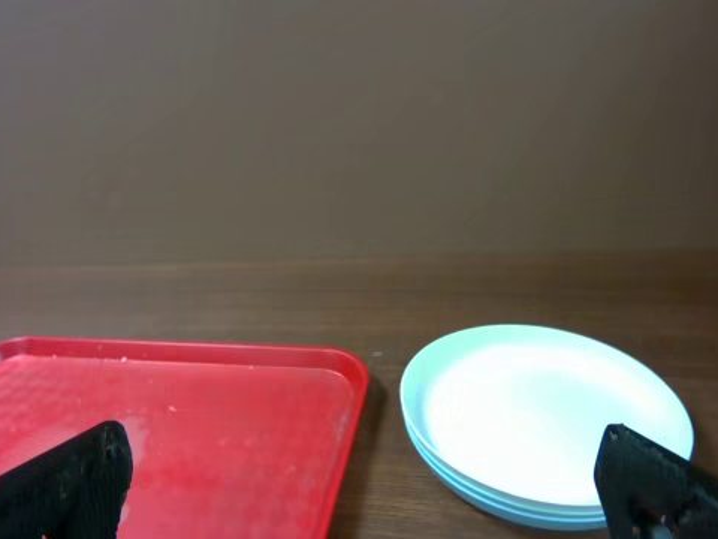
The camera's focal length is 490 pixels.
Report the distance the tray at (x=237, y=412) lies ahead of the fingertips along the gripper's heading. 22.9 centimetres
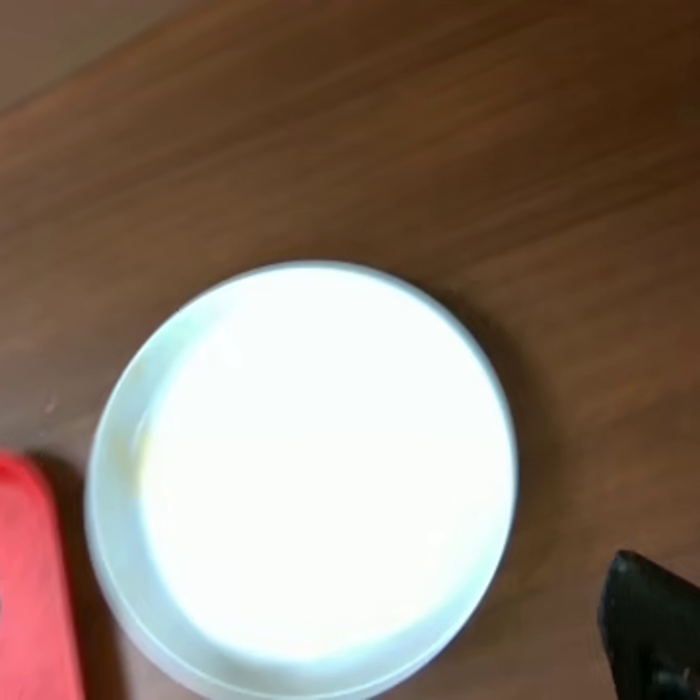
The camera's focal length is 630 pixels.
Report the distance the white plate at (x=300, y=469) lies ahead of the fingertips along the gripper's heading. 16.5 centimetres
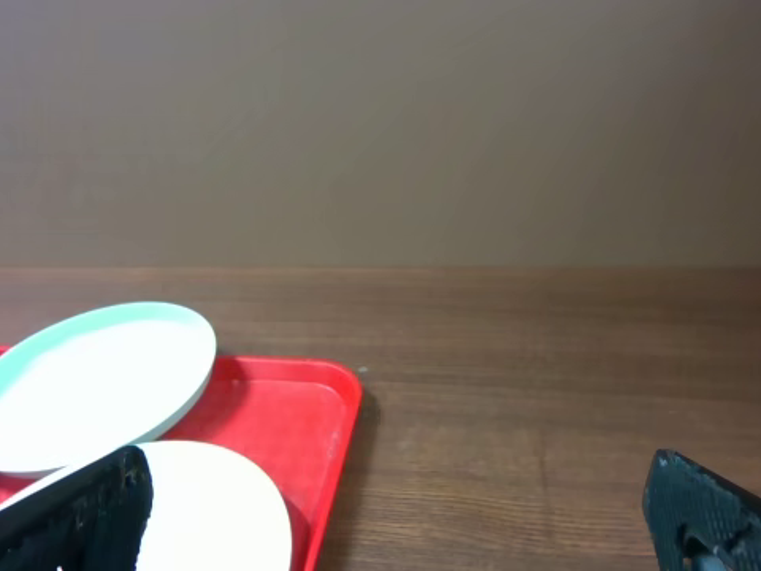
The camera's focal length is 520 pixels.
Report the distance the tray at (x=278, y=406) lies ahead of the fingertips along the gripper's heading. 24.7 centimetres
